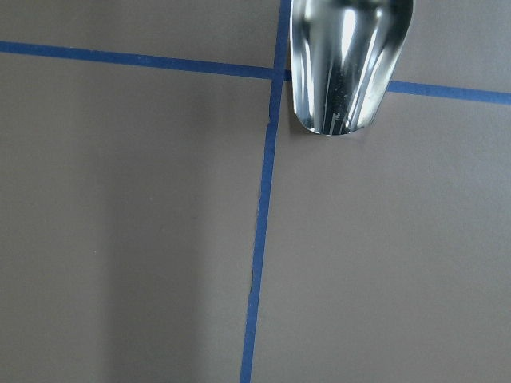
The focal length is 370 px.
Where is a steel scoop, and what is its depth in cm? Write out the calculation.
Location: (338, 77)
Edge pixels: (291, 67), (394, 67)
Span in pixels = 394 - 291 = 103 px
Real span ~ 8.4 cm
Distance from the camera = focal length * real span / span in pixels = 370 * 8.4 / 103 = 30.2 cm
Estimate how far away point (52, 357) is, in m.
0.348
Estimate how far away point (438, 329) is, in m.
0.346
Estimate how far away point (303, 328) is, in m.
0.346
